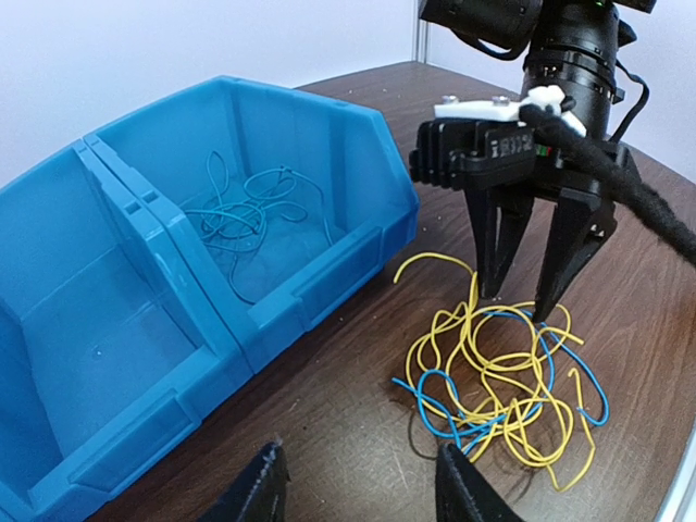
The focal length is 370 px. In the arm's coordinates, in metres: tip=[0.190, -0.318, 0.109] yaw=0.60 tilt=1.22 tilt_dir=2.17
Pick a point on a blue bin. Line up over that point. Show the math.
Blue bin: pixel (170, 151)
Where the gripper would land: (360, 511)
Gap right in the image ≈ -0.180 m
Gap up in the image ≈ 0.266 m
Image right, in the arm's axes = (cos(yaw), sin(yaw)) = (cos(0.60), sin(0.60)) = (0.825, 0.565)
Image up, in the arm's axes = (-sin(yaw), cos(yaw)) = (-0.565, 0.825)
Move = gap right * image right + gap up * image up = -0.180 * (0.825, 0.565) + 0.266 * (-0.565, 0.825) = (-0.299, 0.118) m
New position = tip + move = (0.190, -0.318) + (-0.299, 0.118) = (-0.109, -0.200) m
Length of the move = sqrt((-0.299)^2 + 0.118^2) = 0.321 m
Lined up to begin with (within 0.02 m)? 0.321 >= 0.02, so no
